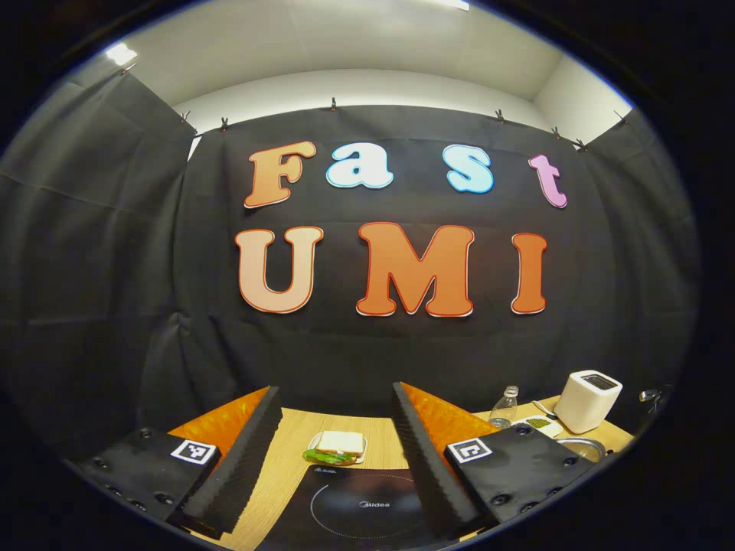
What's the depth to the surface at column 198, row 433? Maybe 67 millimetres.
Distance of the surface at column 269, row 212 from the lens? About 737 millimetres from the camera.
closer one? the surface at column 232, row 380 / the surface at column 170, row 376 The surface at column 170, row 376, by the look of it.
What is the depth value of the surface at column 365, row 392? Approximately 674 millimetres.
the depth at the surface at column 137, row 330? Roughly 469 millimetres.
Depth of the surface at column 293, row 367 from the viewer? Somewhere near 689 millimetres.
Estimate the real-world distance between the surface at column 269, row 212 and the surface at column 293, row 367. Roughly 579 millimetres in a straight line.
